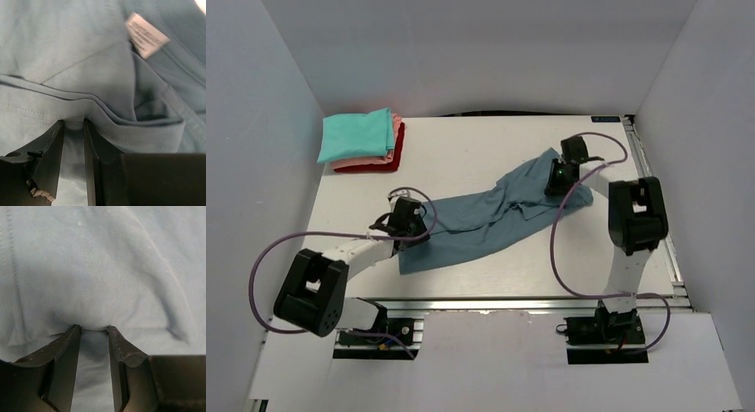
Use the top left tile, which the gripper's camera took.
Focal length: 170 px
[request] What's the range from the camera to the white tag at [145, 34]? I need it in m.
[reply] Approx. 0.108 meters
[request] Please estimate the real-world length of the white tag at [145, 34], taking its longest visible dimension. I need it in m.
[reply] Approx. 0.029 meters
